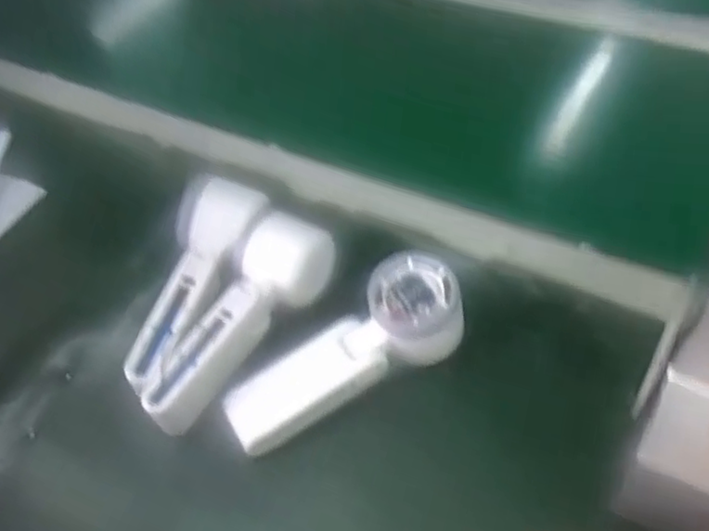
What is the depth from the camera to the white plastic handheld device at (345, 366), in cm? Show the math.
Edges: (224, 409), (458, 285)
Actual span across the view ≈ 16.6 cm
Apparent span = √((458 - 224)² + (409 - 285)²) = 265 px
Focal length ≈ 670 px
Distance = focal length · actual span / apparent span = 670 · 16.6 / 265 = 42.0 cm
